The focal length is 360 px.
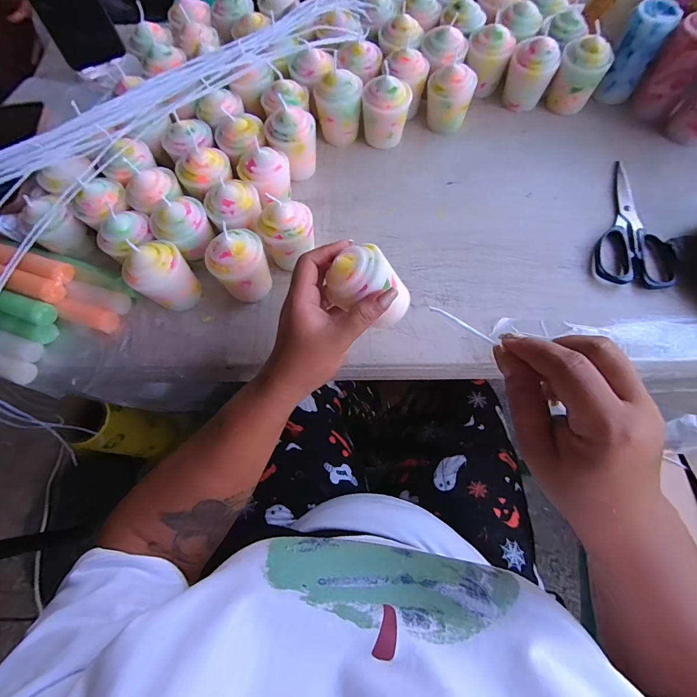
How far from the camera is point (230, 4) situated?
49.0 centimetres

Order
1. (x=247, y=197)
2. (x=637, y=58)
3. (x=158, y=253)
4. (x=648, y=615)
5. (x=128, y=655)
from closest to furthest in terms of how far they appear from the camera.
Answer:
(x=128, y=655) → (x=648, y=615) → (x=158, y=253) → (x=247, y=197) → (x=637, y=58)

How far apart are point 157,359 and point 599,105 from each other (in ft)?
2.147

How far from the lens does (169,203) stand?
1.177 feet

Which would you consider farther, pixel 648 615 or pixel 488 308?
pixel 488 308

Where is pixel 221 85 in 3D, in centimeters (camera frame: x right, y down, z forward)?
(-15.1, -31.2, 43.0)

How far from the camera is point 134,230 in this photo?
0.374 meters

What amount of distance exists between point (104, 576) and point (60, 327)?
0.269 meters

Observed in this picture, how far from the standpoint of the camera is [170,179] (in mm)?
394

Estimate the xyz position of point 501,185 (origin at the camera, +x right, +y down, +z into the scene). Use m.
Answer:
(0.189, -0.202, 0.449)

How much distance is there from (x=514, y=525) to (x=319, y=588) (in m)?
0.296

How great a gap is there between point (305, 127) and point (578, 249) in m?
0.338

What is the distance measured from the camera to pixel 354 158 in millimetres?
474

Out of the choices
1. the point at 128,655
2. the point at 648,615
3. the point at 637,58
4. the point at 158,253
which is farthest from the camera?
the point at 637,58

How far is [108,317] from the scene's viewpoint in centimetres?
38.3

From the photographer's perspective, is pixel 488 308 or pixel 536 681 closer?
pixel 536 681

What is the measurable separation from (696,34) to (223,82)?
53.0 cm

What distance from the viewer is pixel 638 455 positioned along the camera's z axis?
0.172 metres

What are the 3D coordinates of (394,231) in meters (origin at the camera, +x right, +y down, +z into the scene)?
(0.054, -0.139, 0.429)

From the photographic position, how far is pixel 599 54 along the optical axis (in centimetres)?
42.9

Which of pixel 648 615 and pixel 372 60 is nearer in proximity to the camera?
pixel 648 615

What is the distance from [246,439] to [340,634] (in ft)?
0.492

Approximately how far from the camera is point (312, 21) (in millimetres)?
453
